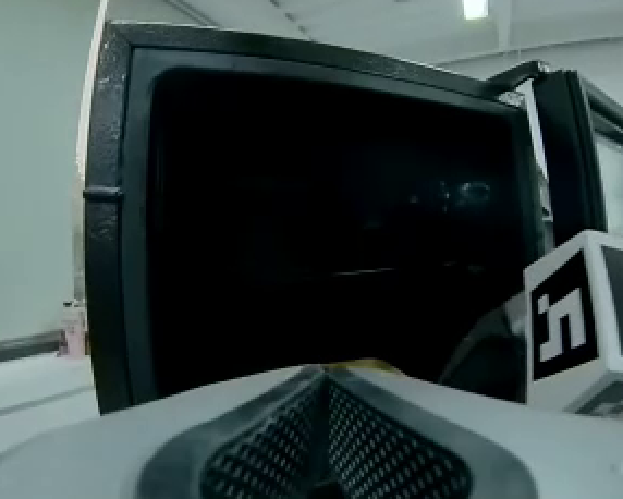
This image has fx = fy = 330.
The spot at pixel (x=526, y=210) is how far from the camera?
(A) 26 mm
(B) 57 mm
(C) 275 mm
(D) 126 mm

(C) 275 mm

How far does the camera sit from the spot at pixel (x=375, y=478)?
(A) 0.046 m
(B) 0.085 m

(B) 0.085 m

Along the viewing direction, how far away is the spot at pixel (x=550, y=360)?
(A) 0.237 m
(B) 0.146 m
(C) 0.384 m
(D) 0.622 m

(B) 0.146 m

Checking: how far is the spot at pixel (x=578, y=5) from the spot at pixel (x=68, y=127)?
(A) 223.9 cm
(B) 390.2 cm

(B) 390.2 cm

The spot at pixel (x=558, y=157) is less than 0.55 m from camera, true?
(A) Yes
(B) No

(A) Yes

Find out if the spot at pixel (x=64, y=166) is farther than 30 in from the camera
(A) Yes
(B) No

(A) Yes

